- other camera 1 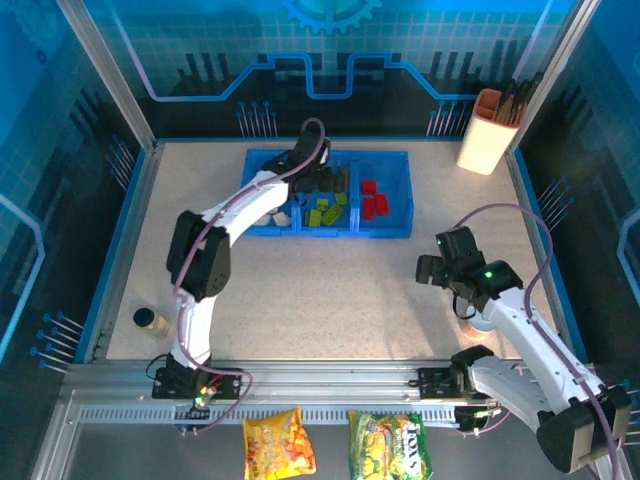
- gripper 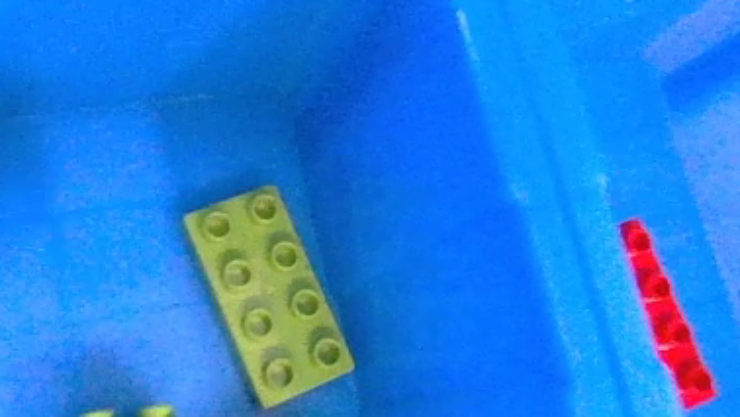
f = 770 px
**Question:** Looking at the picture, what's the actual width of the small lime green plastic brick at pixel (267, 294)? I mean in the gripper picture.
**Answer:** 3 cm

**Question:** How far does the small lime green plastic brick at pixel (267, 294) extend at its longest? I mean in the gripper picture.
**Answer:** 6 cm or so.

